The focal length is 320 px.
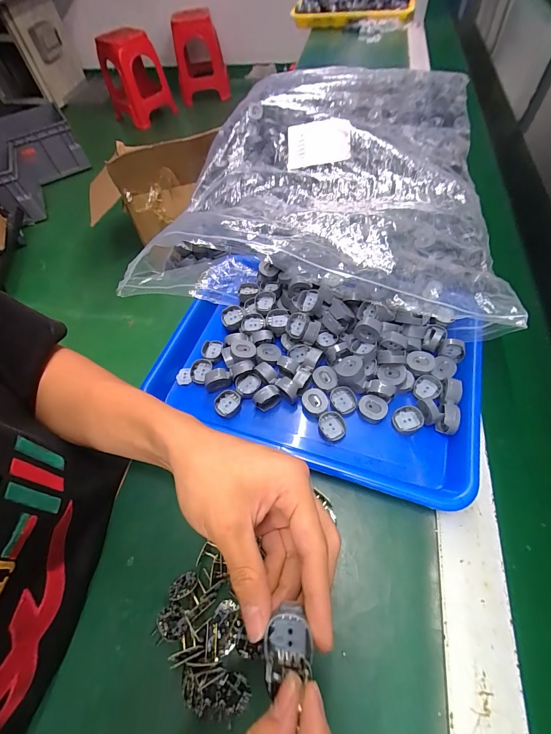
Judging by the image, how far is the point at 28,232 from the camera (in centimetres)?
175.6

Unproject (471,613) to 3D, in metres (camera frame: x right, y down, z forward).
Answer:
(0.150, 0.189, 0.245)

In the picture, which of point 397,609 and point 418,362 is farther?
point 418,362

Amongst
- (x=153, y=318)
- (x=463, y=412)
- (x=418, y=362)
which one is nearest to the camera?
(x=463, y=412)

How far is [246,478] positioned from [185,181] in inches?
51.32

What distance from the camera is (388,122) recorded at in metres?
0.573

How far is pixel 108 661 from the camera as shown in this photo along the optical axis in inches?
9.80

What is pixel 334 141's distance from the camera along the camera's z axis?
506mm

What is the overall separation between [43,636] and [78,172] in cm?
237.2

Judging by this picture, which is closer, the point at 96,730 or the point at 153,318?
the point at 96,730

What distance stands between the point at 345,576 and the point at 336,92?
0.726 meters

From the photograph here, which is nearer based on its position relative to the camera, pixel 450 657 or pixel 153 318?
pixel 450 657

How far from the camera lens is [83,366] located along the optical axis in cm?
29.3

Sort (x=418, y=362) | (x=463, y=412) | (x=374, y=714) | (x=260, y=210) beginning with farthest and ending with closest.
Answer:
(x=260, y=210)
(x=418, y=362)
(x=463, y=412)
(x=374, y=714)

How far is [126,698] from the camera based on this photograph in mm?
239

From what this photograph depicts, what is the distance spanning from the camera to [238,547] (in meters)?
0.179

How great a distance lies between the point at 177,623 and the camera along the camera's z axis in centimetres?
25.1

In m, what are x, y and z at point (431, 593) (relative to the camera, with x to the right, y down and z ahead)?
(0.124, 0.180, 0.254)

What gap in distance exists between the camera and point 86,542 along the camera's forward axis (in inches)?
10.67

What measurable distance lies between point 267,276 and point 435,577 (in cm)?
35.1

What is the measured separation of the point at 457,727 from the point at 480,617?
2.69 inches

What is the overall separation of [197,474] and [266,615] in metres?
0.083

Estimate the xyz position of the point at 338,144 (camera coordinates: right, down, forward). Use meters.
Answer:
(0.100, -0.351, 0.505)
